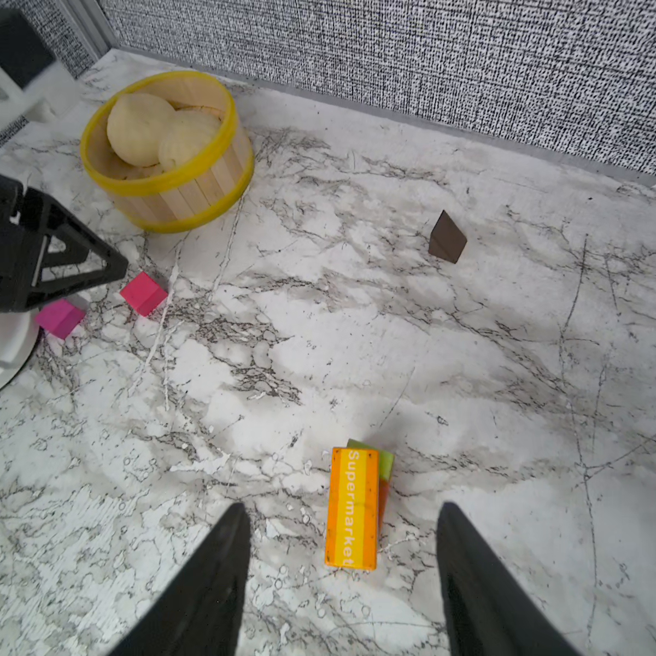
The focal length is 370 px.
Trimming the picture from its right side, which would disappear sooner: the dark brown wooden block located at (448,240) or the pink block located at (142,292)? the dark brown wooden block
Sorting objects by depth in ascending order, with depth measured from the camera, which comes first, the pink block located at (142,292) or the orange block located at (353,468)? the orange block
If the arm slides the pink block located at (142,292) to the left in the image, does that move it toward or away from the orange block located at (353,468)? away from
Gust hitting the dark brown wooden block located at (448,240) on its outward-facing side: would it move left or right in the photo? left
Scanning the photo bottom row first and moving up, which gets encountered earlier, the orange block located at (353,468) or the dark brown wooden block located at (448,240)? the orange block
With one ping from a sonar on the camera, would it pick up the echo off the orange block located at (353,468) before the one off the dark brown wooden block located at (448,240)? yes
